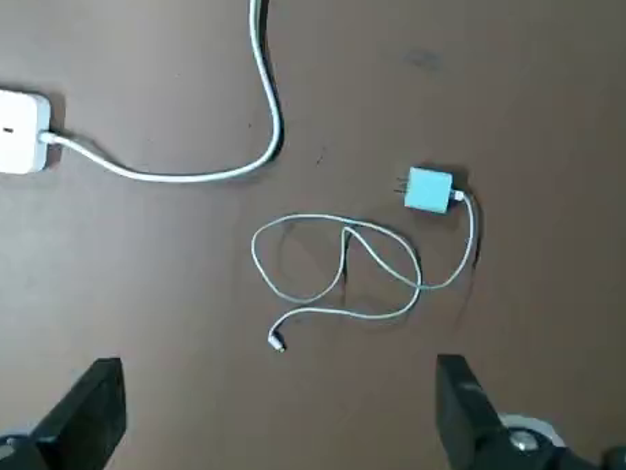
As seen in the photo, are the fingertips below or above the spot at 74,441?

In the photo, the fingertips are above the spot at 74,441.

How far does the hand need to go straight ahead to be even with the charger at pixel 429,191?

Approx. 401 millimetres.

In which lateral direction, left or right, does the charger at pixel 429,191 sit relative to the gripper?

Right, no doubt.

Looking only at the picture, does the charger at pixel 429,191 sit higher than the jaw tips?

Yes.

